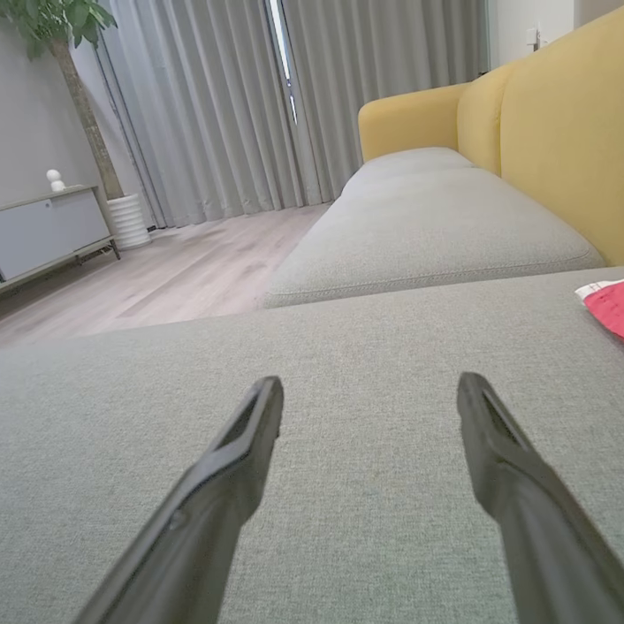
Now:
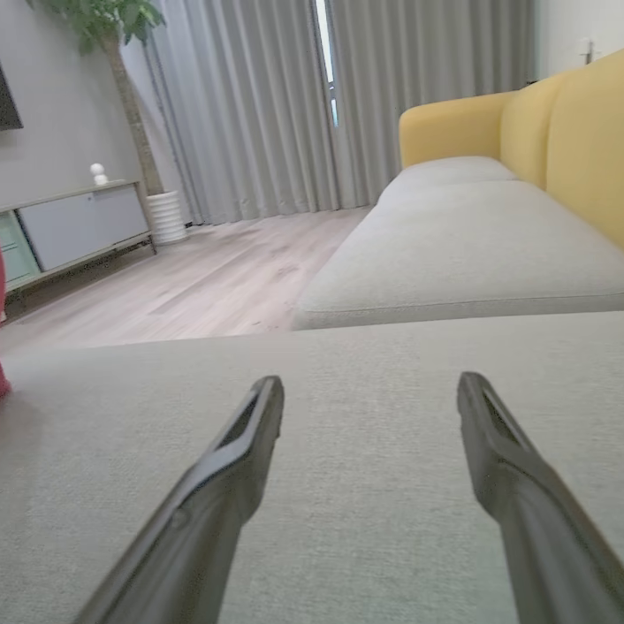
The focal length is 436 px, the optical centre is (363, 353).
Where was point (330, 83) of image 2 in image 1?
[287, 81]
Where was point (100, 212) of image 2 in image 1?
[59, 218]
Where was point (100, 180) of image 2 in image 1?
[57, 186]
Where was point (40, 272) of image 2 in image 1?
[0, 282]
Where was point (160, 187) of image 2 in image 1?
[120, 191]
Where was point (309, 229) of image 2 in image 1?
[275, 226]
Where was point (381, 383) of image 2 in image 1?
[344, 340]
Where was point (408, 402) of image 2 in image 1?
[369, 352]
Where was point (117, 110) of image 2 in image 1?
[71, 114]
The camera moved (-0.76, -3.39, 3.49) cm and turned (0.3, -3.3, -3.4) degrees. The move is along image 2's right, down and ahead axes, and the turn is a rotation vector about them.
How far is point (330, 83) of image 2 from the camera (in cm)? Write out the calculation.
Same point in image 1: (287, 81)
Lens distortion: small
With the camera's turn undone = (287, 81) rotated by (-0.3, 3.3, 3.4) degrees = (329, 83)
Parallax in x = 329 − 330 = -1 px, too small to triangulate
Depth ≈ 333.0 cm
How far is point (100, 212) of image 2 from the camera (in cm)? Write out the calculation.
Same point in image 1: (59, 218)
Lens distortion: small
With the camera's turn undone = (59, 218) rotated by (-0.3, 3.3, 3.4) degrees = (103, 209)
Parallax in x = 103 − 100 = 3 px, too small to triangulate
Depth ≈ 252.4 cm
